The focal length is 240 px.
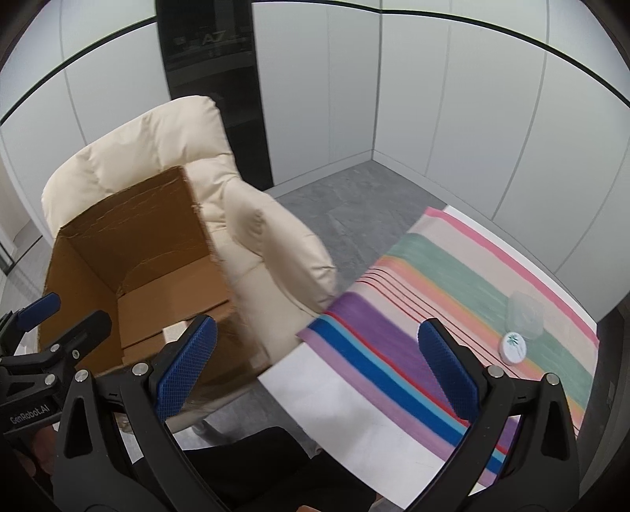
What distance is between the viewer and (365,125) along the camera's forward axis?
4.408ft

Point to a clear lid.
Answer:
(525, 312)

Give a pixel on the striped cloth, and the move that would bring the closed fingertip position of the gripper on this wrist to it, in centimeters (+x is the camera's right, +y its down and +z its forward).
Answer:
(453, 299), offset (23.0, 4.8, 22.7)

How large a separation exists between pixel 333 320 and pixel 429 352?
0.863 feet

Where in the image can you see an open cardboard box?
(94,252)

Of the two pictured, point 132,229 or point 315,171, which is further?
point 315,171

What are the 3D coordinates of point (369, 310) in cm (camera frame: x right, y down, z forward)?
(8.1, 9.3, 35.3)

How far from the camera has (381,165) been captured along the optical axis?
1.526m

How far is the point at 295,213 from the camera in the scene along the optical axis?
122.2 cm

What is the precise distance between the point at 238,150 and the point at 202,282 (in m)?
0.766

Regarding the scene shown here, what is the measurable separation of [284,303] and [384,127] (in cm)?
135.2

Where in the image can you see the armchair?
(252, 221)

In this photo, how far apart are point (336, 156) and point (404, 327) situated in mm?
1240

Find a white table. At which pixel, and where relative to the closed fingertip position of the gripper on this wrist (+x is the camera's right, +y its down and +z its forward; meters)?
[354, 425], offset (0.048, 0.185, 0.114)

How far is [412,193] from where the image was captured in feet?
4.306

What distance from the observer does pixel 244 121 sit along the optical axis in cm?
91.6

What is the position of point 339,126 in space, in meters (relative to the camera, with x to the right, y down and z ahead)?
(0.135, -0.691, 1.241)

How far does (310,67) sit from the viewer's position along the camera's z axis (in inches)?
35.30

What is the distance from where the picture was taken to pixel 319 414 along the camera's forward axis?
0.838 feet

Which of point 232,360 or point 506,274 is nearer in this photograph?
point 232,360

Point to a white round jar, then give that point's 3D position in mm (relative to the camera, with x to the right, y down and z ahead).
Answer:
(513, 347), at (317, 157, 266)

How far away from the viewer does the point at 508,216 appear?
927 millimetres

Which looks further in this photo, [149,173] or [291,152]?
[291,152]
